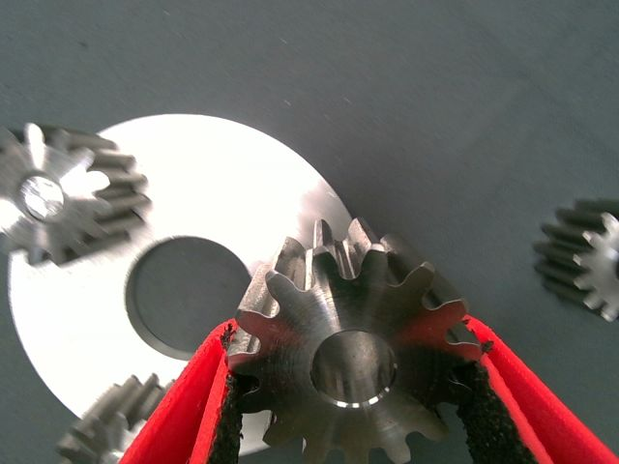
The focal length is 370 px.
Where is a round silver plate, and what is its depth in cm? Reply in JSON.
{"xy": [228, 186], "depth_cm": 13.6}
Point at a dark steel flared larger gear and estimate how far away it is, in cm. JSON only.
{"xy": [351, 360], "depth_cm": 7.7}
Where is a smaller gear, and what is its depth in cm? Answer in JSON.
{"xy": [578, 268], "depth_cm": 13.1}
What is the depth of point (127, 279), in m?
0.14
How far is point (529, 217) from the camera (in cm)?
14.9
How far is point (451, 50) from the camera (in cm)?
14.0
